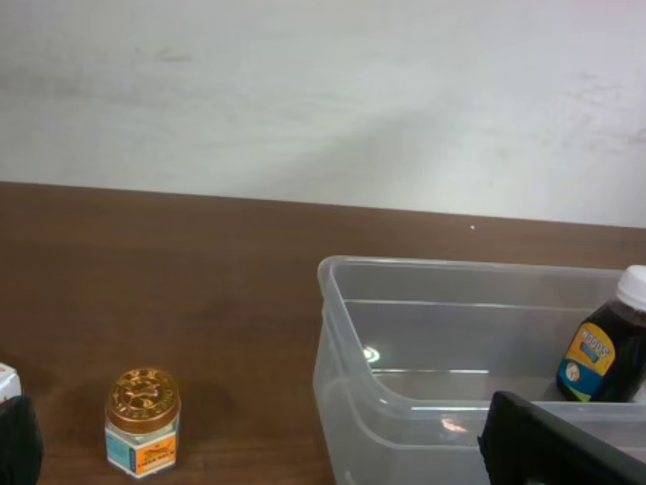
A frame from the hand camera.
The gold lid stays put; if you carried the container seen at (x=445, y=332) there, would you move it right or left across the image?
left
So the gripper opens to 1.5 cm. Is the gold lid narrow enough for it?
no
